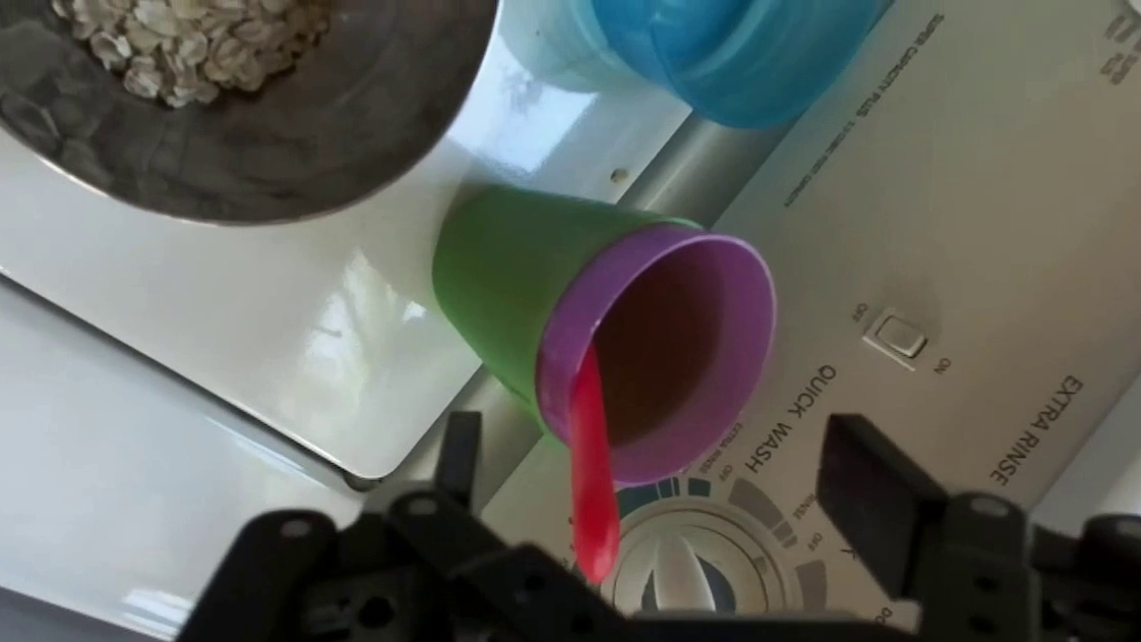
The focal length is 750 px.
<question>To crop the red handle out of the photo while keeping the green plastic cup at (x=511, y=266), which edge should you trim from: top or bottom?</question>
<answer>bottom</answer>
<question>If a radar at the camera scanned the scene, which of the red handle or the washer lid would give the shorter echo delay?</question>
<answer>the red handle</answer>
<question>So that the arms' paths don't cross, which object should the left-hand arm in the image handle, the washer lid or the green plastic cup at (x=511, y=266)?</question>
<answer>the washer lid</answer>
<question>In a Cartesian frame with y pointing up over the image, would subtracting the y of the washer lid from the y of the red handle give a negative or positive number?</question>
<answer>negative</answer>
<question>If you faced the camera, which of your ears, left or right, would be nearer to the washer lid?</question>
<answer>right</answer>
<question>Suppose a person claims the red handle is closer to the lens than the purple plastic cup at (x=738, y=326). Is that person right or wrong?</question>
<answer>right</answer>
